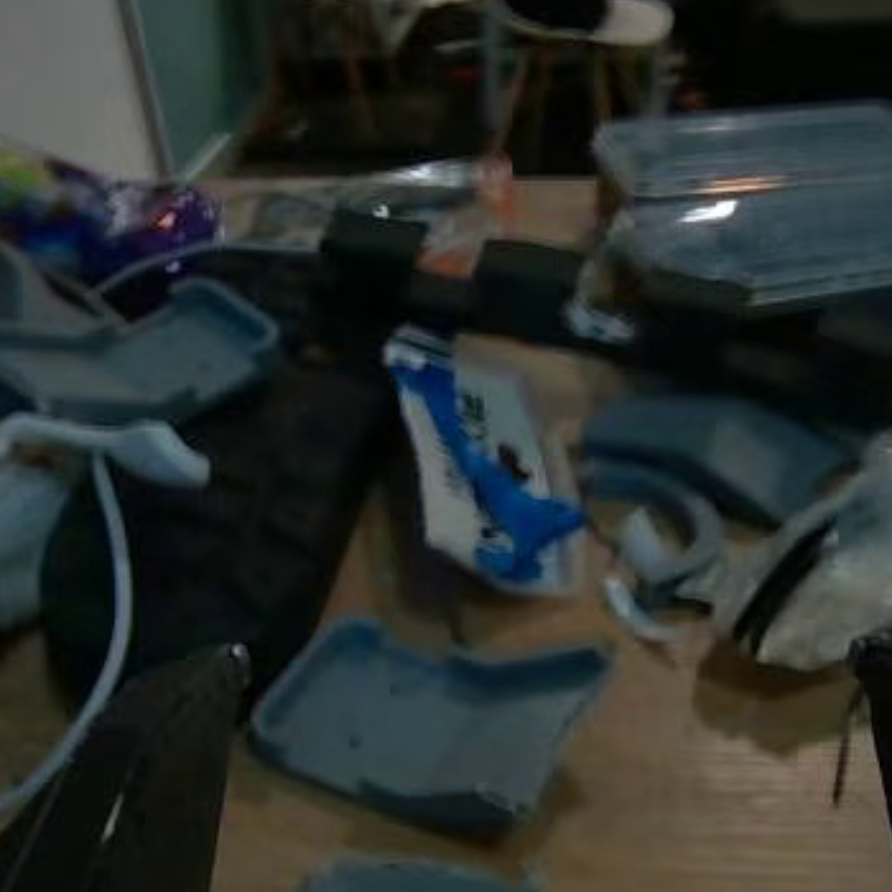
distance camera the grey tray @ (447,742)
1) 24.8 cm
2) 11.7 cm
1
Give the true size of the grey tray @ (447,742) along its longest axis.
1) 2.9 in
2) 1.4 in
1
